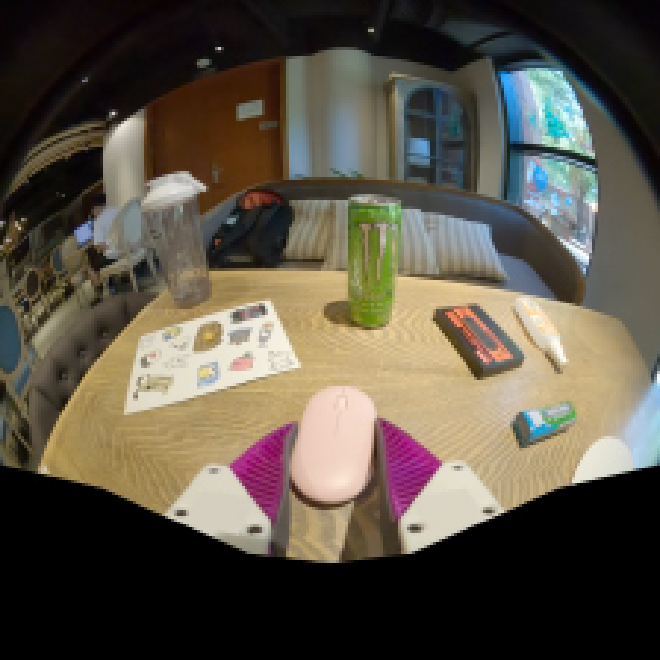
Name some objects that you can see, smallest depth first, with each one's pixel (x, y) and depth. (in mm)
- green energy drink can: [372, 219]; 235 mm
- white round object: [172, 190]; 257 mm
- white glue bottle: [540, 328]; 270 mm
- black orange box: [472, 334]; 273 mm
- white sticker sheet: [246, 343]; 297 mm
- striped pillow: [461, 248]; 920 mm
- striped pillow: [413, 248]; 946 mm
- striped pillow: [337, 251]; 992 mm
- black backpack: [254, 234]; 1049 mm
- striped pillow: [307, 237]; 1096 mm
- white chair: [128, 237]; 1765 mm

